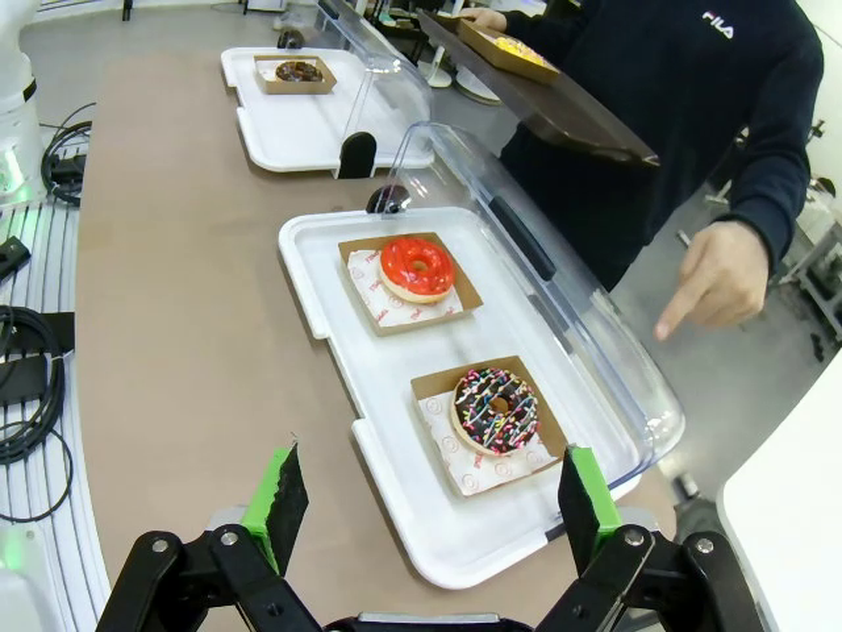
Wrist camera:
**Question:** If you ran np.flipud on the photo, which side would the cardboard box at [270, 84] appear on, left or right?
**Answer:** left

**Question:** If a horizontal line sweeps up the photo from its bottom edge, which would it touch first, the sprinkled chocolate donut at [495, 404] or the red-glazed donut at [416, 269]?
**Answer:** the sprinkled chocolate donut

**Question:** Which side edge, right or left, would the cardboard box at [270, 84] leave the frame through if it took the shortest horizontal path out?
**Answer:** left

